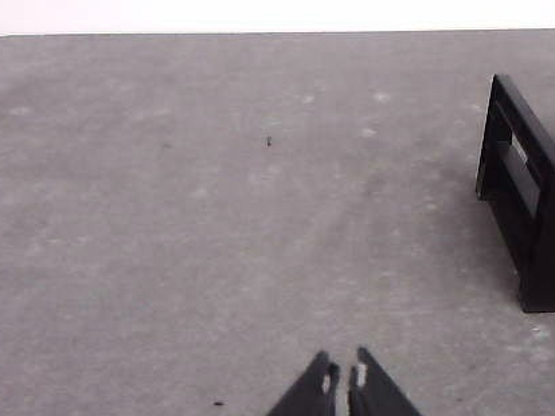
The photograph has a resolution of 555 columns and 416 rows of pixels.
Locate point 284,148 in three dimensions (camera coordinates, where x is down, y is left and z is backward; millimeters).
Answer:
(-44, -5, -456)

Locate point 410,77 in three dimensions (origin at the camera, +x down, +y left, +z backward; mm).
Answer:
(-123, -125, -566)

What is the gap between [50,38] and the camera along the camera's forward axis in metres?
0.709

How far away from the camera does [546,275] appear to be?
0.915ft

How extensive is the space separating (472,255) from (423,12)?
435 millimetres

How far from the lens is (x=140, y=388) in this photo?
0.876 feet

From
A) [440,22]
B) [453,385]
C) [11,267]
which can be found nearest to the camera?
[453,385]

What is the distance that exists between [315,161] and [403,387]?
21.1 centimetres

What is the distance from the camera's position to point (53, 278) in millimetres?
338

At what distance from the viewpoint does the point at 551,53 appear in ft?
1.986

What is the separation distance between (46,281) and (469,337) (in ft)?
0.719

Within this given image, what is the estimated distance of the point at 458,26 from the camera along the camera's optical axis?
2.263 feet

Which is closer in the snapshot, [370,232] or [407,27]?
[370,232]

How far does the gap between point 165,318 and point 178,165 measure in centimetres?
15.9

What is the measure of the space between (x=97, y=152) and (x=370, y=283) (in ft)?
0.803

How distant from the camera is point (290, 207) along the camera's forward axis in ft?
1.260

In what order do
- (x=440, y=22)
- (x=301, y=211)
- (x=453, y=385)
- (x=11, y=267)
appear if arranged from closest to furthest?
(x=453, y=385) < (x=11, y=267) < (x=301, y=211) < (x=440, y=22)

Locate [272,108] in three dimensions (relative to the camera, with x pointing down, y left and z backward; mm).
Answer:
(-84, 4, -520)

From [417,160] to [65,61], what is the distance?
39.2 centimetres

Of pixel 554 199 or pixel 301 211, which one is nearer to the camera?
pixel 554 199

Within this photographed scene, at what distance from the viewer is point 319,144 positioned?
1.501ft

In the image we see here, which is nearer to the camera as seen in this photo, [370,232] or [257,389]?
[257,389]

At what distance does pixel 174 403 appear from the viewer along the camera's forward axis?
0.849 feet
